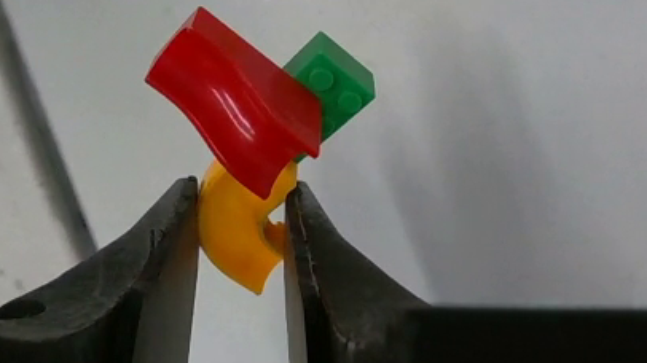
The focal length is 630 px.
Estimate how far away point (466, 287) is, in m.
0.222
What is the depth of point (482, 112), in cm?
20.6
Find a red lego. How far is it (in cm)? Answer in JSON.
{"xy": [249, 110], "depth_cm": 11.6}
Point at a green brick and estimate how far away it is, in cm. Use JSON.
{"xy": [324, 67], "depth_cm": 12.6}
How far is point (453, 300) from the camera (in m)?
0.224
